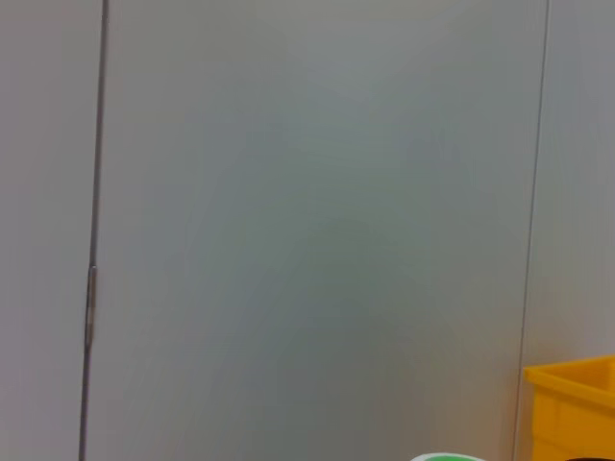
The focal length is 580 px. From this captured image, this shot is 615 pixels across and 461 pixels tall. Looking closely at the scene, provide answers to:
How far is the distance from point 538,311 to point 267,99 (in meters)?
0.352

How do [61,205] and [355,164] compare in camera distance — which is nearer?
[61,205]

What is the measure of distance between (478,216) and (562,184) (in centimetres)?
12.8

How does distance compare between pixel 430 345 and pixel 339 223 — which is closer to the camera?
pixel 339 223

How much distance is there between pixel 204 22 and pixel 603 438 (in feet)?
1.442

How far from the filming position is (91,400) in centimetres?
35.3

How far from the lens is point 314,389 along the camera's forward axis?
1.423ft

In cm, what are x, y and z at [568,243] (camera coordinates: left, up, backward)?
(-27.0, -1.1, -59.7)

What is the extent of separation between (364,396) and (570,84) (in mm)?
371

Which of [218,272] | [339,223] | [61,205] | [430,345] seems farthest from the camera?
[430,345]

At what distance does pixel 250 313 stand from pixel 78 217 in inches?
5.08

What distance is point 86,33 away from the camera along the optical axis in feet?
1.117

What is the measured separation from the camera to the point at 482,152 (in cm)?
51.8

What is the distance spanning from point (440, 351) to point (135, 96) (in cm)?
32.2

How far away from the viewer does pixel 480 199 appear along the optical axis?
51.9 cm

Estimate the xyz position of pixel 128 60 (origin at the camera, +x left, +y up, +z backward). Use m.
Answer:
(0.104, 0.104, -0.353)

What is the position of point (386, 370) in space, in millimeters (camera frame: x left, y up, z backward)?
(-68, -110, -470)

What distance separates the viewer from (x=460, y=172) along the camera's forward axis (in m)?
0.503

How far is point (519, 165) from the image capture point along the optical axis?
546 millimetres

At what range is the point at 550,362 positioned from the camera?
592 mm

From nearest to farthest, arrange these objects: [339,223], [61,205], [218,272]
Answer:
1. [61,205]
2. [218,272]
3. [339,223]

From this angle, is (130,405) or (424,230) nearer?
(130,405)

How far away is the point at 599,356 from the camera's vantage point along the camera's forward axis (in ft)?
2.114
